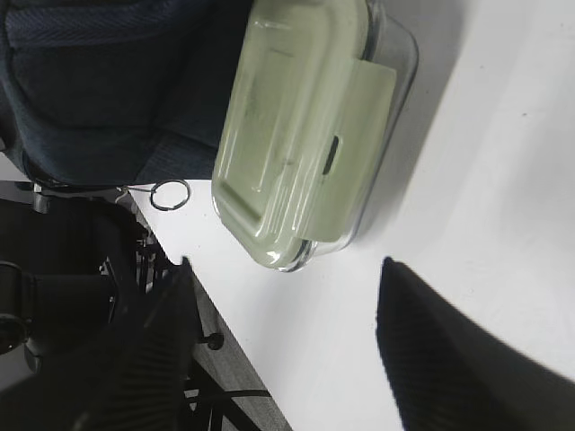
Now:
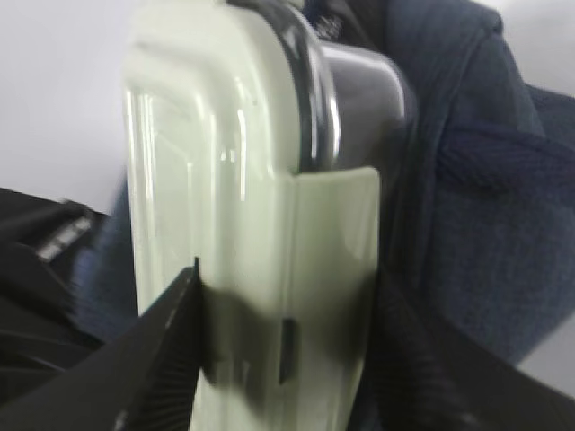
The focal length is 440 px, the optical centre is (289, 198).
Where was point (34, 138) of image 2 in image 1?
out of view
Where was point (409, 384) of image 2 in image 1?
on the gripper
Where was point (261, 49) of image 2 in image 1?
out of view
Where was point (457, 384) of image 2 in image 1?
on the gripper
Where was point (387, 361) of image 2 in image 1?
on the gripper
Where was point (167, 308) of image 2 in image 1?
on the gripper
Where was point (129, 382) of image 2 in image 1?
on the gripper
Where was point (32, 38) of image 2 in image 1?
out of view
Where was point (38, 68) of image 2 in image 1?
out of view
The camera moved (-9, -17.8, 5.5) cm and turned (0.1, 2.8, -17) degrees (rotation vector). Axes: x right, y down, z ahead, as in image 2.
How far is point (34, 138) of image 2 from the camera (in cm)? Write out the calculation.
In image 1: out of view, so can't triangulate
Estimated depth ≈ 70.9 cm
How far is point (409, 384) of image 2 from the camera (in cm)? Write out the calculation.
In image 1: it moves with the camera, so can't triangulate
Estimated depth ≈ 8.0 cm
